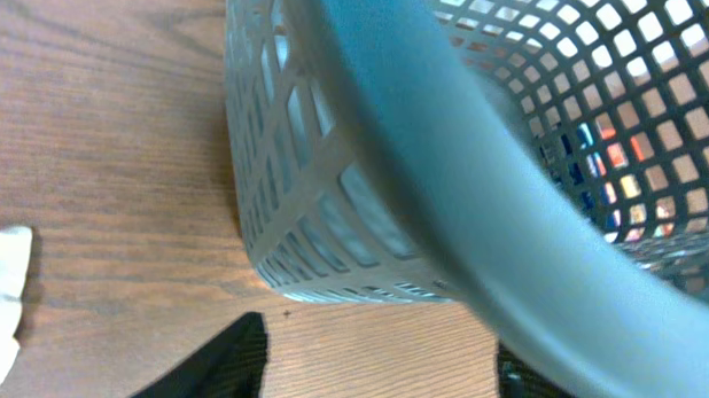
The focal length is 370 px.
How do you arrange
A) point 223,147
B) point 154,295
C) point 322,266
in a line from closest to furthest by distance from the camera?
point 322,266 → point 154,295 → point 223,147

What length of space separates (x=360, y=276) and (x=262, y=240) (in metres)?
0.101

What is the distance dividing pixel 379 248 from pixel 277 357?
0.219m

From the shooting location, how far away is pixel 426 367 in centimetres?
33.5

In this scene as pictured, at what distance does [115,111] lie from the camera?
289 millimetres

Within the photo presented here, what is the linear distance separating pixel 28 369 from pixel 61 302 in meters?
0.039

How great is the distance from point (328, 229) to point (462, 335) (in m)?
0.298

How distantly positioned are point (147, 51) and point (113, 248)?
6.71 inches

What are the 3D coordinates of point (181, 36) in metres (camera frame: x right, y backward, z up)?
(-0.156, -0.336, 0.147)

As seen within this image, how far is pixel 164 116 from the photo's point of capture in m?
0.305

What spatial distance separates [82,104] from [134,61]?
5.7 cm

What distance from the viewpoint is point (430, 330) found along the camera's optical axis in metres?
0.350

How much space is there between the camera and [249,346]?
3.32 inches

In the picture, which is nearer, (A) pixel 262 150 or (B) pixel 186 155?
(A) pixel 262 150

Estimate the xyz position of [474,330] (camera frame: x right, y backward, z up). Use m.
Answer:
(0.121, -0.372, -0.133)

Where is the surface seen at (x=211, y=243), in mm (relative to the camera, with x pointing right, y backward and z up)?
(-110, -288, -35)

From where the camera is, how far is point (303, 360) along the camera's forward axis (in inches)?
11.39

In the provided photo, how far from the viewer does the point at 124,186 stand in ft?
0.900

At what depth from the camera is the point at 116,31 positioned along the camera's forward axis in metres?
0.311

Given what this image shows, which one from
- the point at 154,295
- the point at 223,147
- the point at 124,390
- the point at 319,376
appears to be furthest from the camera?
the point at 223,147

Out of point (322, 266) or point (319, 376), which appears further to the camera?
point (319, 376)

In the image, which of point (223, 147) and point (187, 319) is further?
point (223, 147)

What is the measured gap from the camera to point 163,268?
26.7cm
